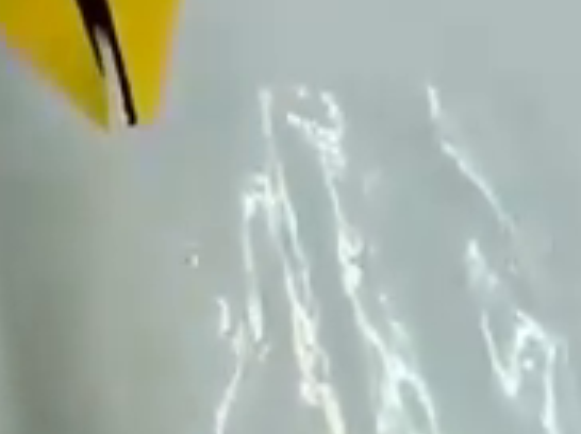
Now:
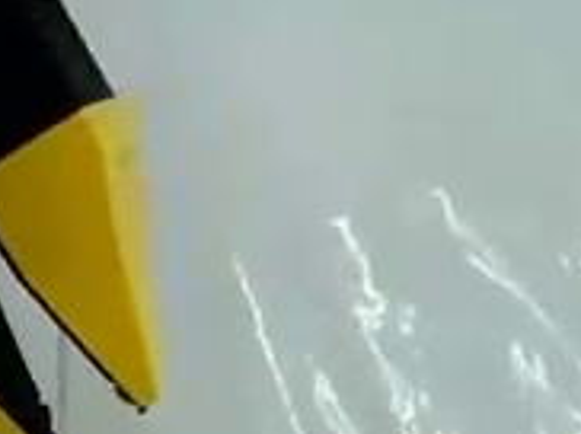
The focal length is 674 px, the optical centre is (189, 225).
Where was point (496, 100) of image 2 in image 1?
[481, 28]
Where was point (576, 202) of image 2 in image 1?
[542, 128]
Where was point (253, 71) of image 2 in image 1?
out of view
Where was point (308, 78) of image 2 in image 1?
out of view
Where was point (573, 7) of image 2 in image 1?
out of view
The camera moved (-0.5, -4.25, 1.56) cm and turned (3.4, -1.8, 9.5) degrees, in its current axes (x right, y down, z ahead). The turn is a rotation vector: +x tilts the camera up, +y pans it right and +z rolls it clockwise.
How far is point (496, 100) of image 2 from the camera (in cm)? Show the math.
Match in image 1: (481, 28)
Lens distortion: too large to triangulate
Estimated depth ≈ 26.7 cm
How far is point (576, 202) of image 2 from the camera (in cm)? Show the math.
Match in image 1: (542, 128)
Lens distortion: too large to triangulate
Estimated depth ≈ 24.1 cm
